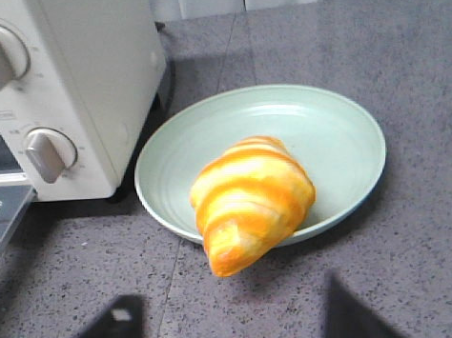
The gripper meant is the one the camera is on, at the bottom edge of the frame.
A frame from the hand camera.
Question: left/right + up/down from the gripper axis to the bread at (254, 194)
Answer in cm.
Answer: right 1.5, down 2.6

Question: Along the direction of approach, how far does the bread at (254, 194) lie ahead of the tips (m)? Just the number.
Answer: 0.167

